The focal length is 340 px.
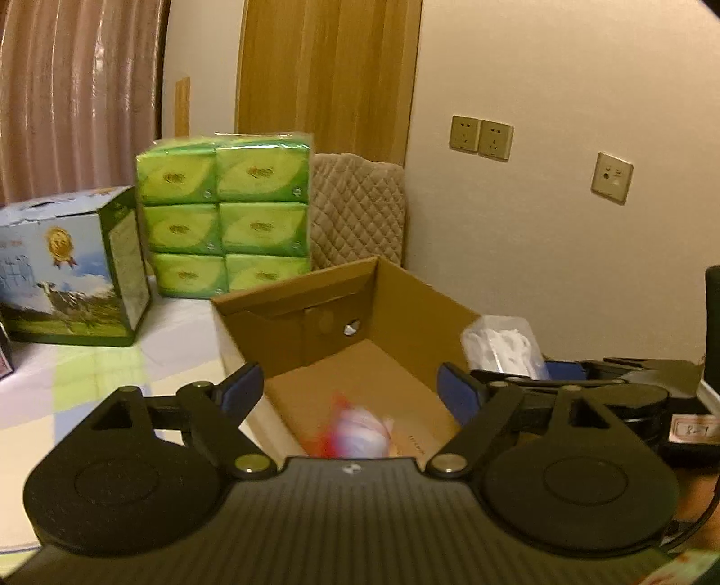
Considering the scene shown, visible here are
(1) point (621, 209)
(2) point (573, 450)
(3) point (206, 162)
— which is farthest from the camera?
(1) point (621, 209)

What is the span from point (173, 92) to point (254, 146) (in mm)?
770

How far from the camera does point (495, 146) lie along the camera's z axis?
69.5cm

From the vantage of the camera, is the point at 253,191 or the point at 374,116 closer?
the point at 253,191

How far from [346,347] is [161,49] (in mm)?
1295

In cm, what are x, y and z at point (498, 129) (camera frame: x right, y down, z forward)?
(34.6, -36.6, 67.2)

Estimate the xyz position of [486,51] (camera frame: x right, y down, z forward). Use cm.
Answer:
(32.7, -56.6, 61.6)

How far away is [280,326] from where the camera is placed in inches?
14.16

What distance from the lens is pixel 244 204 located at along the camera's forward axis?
1.461 feet

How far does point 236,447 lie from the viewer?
2.53 inches

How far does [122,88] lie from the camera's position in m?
0.91

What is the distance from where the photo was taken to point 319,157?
2.196ft

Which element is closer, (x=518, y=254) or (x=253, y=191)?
(x=253, y=191)

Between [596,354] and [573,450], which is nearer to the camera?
[573,450]

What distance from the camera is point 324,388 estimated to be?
0.38 meters

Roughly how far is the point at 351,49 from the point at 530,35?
423mm

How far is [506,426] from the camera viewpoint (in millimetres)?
74

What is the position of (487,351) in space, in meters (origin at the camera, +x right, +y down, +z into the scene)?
(0.094, 0.045, 0.215)

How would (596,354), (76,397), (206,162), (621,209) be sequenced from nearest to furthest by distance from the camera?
(76,397)
(206,162)
(621,209)
(596,354)

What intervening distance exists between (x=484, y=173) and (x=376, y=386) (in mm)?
602

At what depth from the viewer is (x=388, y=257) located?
88.4 cm

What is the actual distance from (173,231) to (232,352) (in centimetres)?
28.8

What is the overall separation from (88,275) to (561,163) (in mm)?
865
